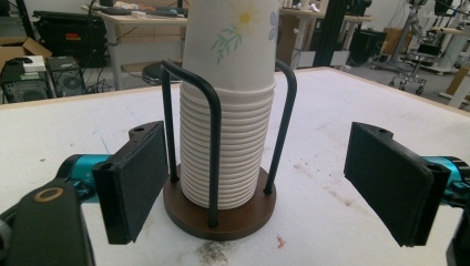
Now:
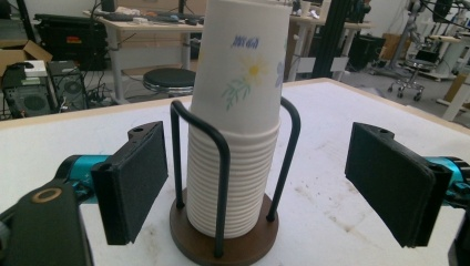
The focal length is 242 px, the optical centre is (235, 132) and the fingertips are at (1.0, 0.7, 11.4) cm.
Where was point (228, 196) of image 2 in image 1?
[221, 161]
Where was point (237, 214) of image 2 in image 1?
[232, 183]
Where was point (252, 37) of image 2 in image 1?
out of view
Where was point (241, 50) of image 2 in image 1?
out of view
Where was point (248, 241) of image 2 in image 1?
[245, 212]
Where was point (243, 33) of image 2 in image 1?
out of view
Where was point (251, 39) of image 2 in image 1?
out of view
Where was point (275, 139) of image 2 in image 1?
[270, 99]
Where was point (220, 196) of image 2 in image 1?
[212, 158]
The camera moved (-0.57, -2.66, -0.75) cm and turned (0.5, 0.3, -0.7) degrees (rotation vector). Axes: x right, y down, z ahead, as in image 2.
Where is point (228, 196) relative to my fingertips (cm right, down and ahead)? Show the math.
Match in image 1: (221, 161)
Lens distortion: small
With the camera's turn undone = (221, 161) rotated by (-0.5, -0.3, 0.7) degrees = (219, 163)
Disparity in y = 163 - 196 = -33 px
Pixels from centre = 163 - 132 = 31 px
Depth = (focal length × move down - pixels from centre × move ahead) / disparity = (242 × (-2.66) - 31 × (-0.75)) / (-33) = (-643.72 - (-23.25)) / (-33) = -620.47 / (-33) = 18.8 cm
Right of the camera = (x - centre x) × depth / focal length = (228 - 235) × 18.8 / 242 = -0.5 cm
Down from the camera = (y - centre y) × depth / focal length = (196 - 132) × 18.8 / 242 = 5.0 cm
From the fingertips = (right, down, depth) - fingertips = (-0.5, 5.0, 18.8) - (1.0, 0.7, 11.4) = (-1.5, 4.3, 7.4) cm
If I closed now, would that point be between the fingertips? no
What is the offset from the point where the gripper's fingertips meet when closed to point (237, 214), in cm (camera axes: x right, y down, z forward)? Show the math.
Match in image 1: (232, 183)
Lens distortion: small
With the camera's turn undone = (232, 183) rotated by (-0.5, -0.3, 0.7) degrees = (230, 185)
Disparity in y = 185 - 214 = -29 px
Pixels from centre = 185 - 132 = 53 px
Depth = (focal length × move down - pixels from centre × move ahead) / disparity = (242 × (-2.66) - 53 × (-0.75)) / (-29) = (-643.72 - (-39.75)) / (-29) = -603.97 / (-29) = 20.8 cm
Right of the camera = (x - centre x) × depth / focal length = (237 - 235) × 20.8 / 242 = 0.2 cm
Down from the camera = (y - centre y) × depth / focal length = (214 - 132) × 20.8 / 242 = 7.0 cm
From the fingertips = (right, down, depth) - fingertips = (0.2, 7.0, 20.8) - (1.0, 0.7, 11.4) = (-0.8, 6.3, 9.4) cm
If I closed now, would that point be between the fingertips? no
